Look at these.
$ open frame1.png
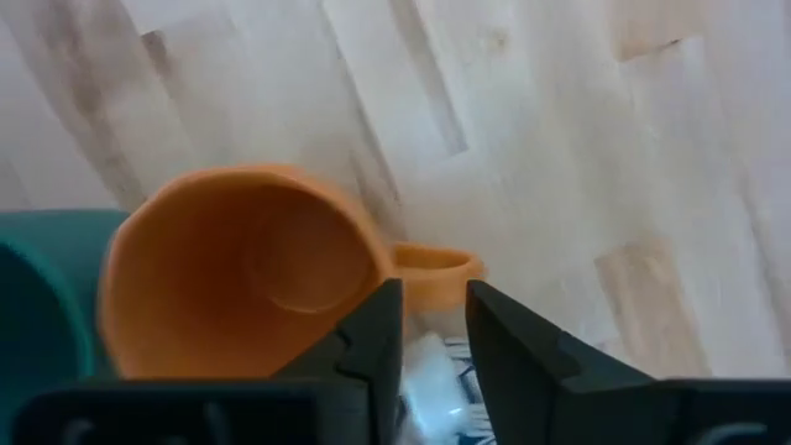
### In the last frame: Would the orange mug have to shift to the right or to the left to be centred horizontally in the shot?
Right.

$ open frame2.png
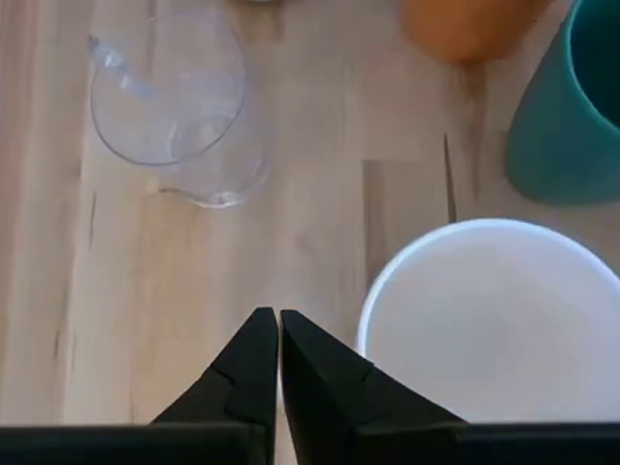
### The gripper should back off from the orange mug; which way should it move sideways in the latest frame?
Left.

